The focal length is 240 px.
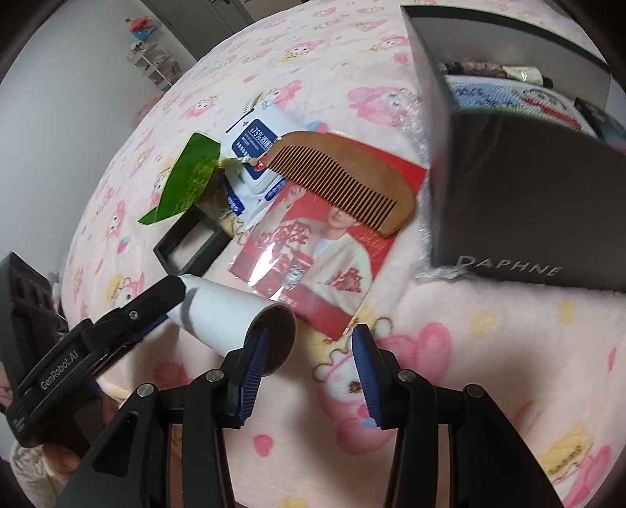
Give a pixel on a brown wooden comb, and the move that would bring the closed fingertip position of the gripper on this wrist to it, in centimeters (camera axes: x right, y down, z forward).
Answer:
(344, 180), offset (2.3, -9.7, 3.0)

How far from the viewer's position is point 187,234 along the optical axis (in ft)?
0.76

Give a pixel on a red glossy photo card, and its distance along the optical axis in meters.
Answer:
(313, 254), 0.156 meters

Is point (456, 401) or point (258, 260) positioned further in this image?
point (258, 260)

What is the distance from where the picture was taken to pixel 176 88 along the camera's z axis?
65.9cm

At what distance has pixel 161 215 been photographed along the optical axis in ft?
0.64

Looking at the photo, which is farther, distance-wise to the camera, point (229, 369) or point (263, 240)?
point (263, 240)

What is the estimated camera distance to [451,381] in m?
0.10

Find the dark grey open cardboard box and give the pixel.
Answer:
(520,203)

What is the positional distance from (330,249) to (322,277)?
0.75 inches

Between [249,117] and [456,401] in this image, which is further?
[249,117]

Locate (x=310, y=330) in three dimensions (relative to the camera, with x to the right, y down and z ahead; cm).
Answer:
(0.0, 3.8, 14.3)

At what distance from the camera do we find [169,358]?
176mm

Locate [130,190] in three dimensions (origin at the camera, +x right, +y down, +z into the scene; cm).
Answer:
(-34.1, -14.5, 34.8)

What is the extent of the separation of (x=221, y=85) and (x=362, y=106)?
0.40m

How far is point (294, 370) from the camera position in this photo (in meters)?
0.14

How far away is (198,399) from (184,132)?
43.6 centimetres

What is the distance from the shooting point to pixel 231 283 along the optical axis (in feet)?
0.60

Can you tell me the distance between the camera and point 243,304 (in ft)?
0.40

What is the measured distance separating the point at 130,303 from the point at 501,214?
18.2cm
